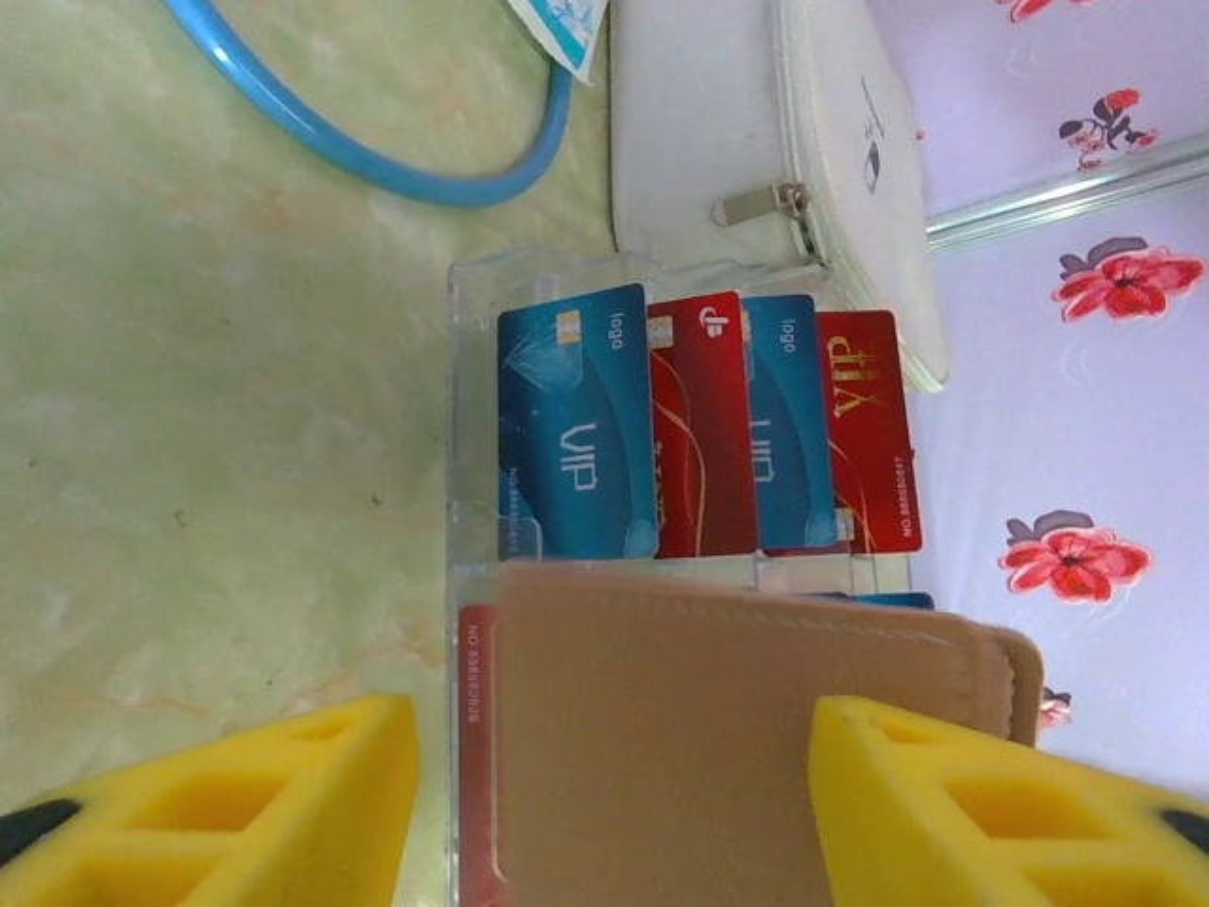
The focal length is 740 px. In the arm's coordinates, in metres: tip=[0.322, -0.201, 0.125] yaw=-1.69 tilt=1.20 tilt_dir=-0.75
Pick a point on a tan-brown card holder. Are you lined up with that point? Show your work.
Tan-brown card holder: pixel (737, 737)
Where the gripper would land, going straight down: (505, 686)
Error right in the image ≈ 0.014 m
Error up in the image ≈ -0.006 m
Image right, in the arm's axes = (cos(yaw), sin(yaw)) = (cos(-1.69), sin(-1.69)) = (-0.119, -0.993)
Image up, in the arm's axes = (-sin(yaw), cos(yaw)) = (0.993, -0.119)
Move = error right × image right + error up × image up = 0.014 × (-0.119, -0.993) + (-0.006) × (0.993, -0.119) = (-0.008, -0.013) m
Target = tip + move = (0.322, -0.201) + (-0.008, -0.013) = (0.314, -0.214) m
Length of the move = √((-0.008)² + (-0.013)²) = 0.015 m
Lined up (within 0.02 m)? 0.015 < 0.02, so yes
